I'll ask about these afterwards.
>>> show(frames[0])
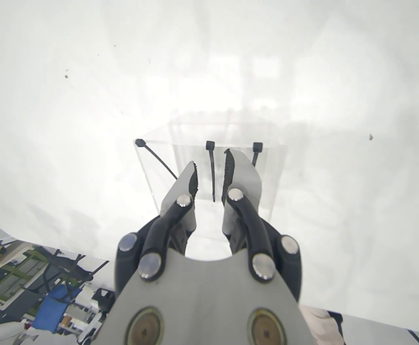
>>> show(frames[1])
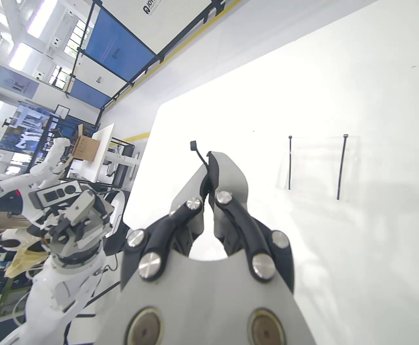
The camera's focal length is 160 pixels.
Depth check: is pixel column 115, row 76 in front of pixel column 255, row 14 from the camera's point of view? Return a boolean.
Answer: False
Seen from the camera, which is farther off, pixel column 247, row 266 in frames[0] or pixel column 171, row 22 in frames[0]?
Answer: Pixel column 171, row 22 in frames[0].
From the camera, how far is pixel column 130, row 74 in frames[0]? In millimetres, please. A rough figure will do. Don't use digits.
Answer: One hundred thirteen millimetres.
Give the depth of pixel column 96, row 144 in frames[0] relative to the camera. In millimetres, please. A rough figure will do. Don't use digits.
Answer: One hundred sixty-three millimetres.
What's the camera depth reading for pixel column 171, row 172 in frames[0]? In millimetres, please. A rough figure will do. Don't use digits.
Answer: One hundred forty-eight millimetres.
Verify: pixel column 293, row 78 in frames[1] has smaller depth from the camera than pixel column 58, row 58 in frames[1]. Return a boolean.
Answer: True
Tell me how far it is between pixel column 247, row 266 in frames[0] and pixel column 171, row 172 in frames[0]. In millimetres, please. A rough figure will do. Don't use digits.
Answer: One hundred eight millimetres.
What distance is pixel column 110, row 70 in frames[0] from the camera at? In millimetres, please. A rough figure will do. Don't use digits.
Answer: One hundred fifteen millimetres.
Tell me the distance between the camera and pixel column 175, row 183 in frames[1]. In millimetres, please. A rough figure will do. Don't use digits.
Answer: Four hundred eighty-three millimetres.
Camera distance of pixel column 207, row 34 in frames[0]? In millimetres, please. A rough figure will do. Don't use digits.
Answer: Ninety millimetres.
